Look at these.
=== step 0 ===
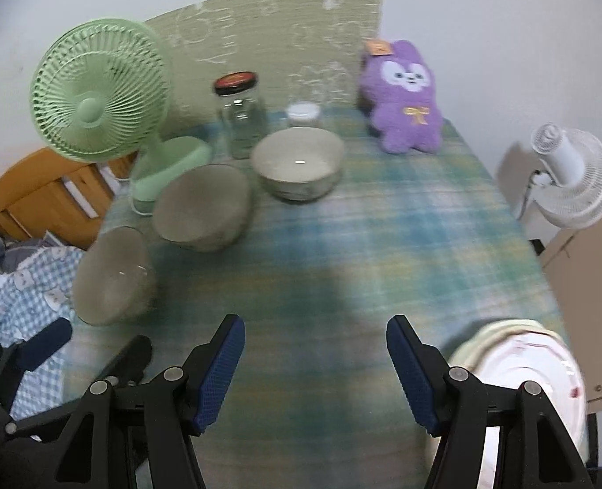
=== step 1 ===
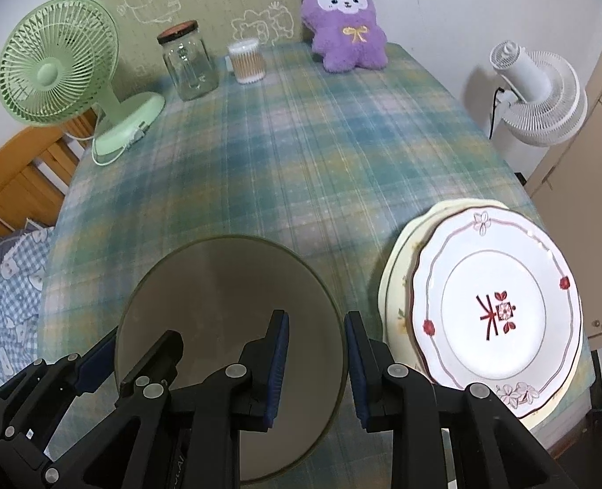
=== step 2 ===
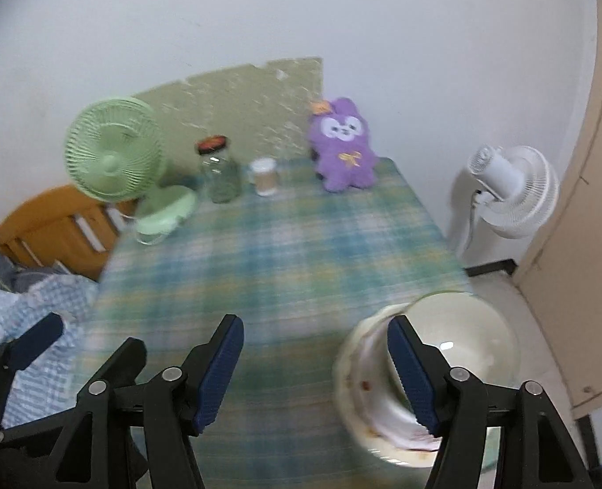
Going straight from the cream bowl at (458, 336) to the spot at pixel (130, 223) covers 71 cm.
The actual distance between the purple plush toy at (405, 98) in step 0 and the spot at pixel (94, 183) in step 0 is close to 74 cm.
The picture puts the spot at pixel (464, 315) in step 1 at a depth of 18 cm.
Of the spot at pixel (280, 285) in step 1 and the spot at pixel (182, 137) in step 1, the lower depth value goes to the spot at pixel (280, 285) in step 1.
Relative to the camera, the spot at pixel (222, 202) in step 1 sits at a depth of 29 cm.
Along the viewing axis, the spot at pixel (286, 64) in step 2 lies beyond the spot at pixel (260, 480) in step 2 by 30 cm.
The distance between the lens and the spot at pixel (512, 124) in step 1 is 48 cm.
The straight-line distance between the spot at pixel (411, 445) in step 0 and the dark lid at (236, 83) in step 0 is 50 cm.
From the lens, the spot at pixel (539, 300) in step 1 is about 17 cm away.
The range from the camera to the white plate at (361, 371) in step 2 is 26 cm.
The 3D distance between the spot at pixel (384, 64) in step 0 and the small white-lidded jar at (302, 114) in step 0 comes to 17 cm.
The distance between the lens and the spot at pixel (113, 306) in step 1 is 25 cm.
